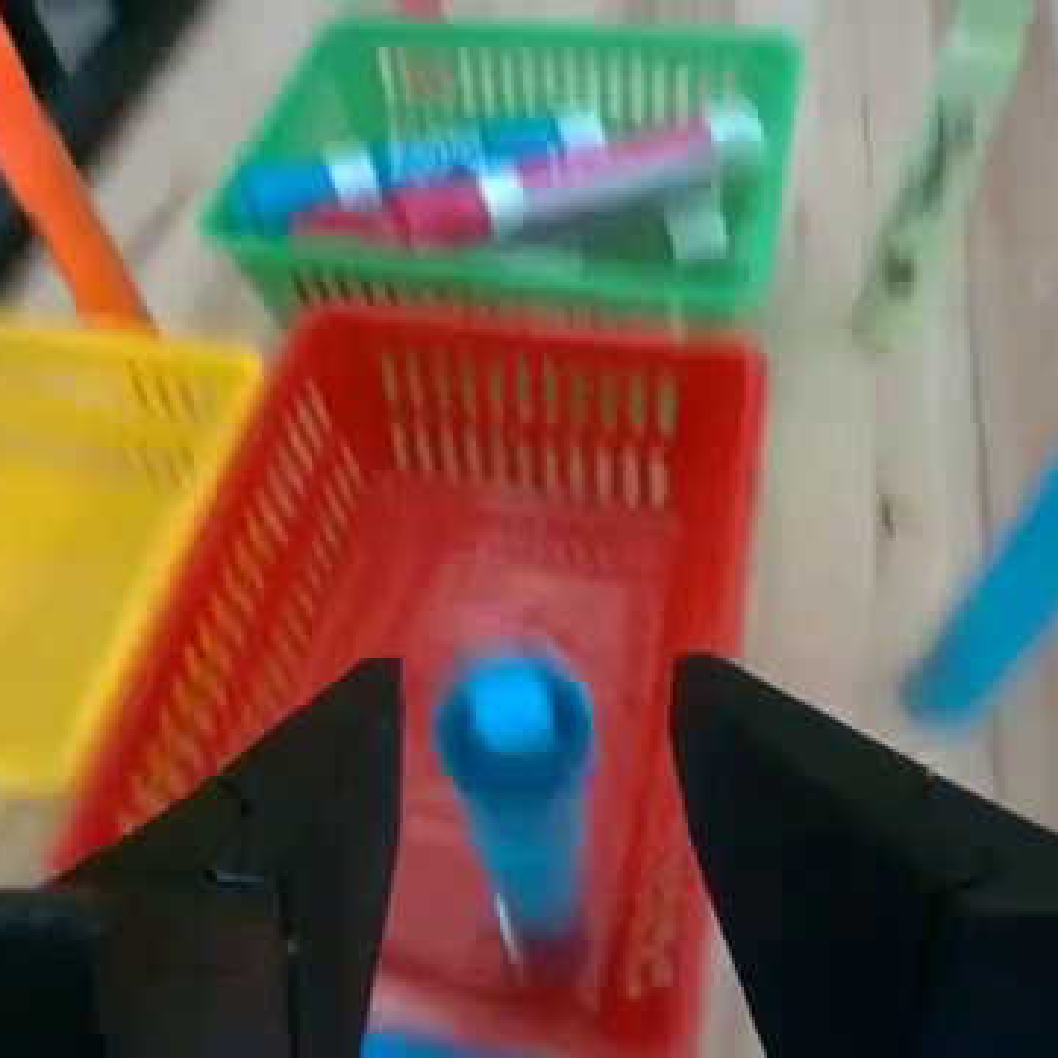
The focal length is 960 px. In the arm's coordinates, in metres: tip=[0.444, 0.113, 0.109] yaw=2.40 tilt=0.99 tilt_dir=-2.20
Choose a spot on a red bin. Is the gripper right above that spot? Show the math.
Red bin: at (498, 483)
Going straight down, the gripper lands at: (546, 704)
Error right in the picture ≈ -0.017 m
Error up in the picture ≈ 0.120 m
Picture right, in the arm's axes = (cos(yaw), sin(yaw)) = (cos(2.40), sin(2.40)) = (-0.737, 0.675)
Picture up, in the arm's axes = (-sin(yaw), cos(yaw)) = (-0.675, -0.737)
Move = error right × picture right + error up × picture up = -0.017 × (-0.737, 0.675) + 0.120 × (-0.675, -0.737) = (-0.068, -0.100) m
Target = tip + move = (0.444, 0.113) + (-0.068, -0.100) = (0.376, 0.013) m
Length of the move = √((-0.068)² + (-0.100)²) = 0.121 m
Lined up (within 0.02 m)? 0.121 ≥ 0.02, so no
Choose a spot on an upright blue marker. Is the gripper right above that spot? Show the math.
Upright blue marker: at (515, 794)
Going straight down, the gripper lands at: (546, 704)
Error right in the picture ≈ -0.004 m
Error up in the picture ≈ -0.010 m
Picture right, in the arm's axes = (cos(yaw), sin(yaw)) = (cos(2.40), sin(2.40)) = (-0.737, 0.675)
Picture up, in the arm's axes = (-sin(yaw), cos(yaw)) = (-0.675, -0.737)
Move = error right × picture right + error up × picture up = -0.004 × (-0.737, 0.675) + (-0.010) × (-0.675, -0.737) = (0.010, 0.005) m
Target = tip + move = (0.444, 0.113) + (0.010, 0.005) = (0.454, 0.118) m
Length of the move = √(0.010² + 0.005²) = 0.011 m
Lined up (within 0.02 m)? 0.011 < 0.02, so yes
